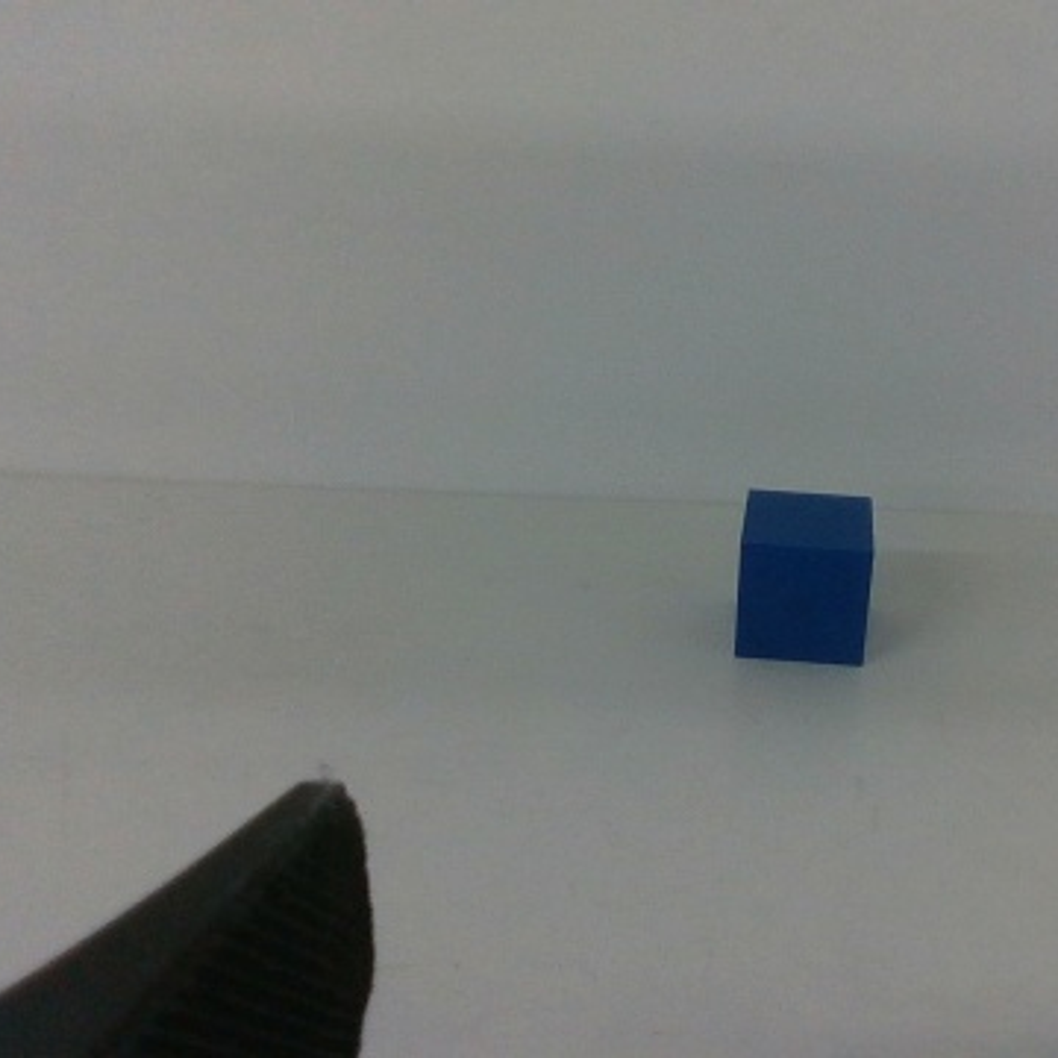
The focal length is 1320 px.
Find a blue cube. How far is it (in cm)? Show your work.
Location: (806, 548)
Endpoints: (798, 658), (811, 494)
Size in the image = sqrt((811 - 798)^2 + (658 - 494)^2) = 165 px
Actual size: about 6.6 cm
Distance = focal length * actual size / size in the image = 1320 * 6.6 / 165 = 52.8 cm
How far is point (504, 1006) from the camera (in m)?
0.350
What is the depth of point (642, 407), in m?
0.636
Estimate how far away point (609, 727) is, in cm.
47.3
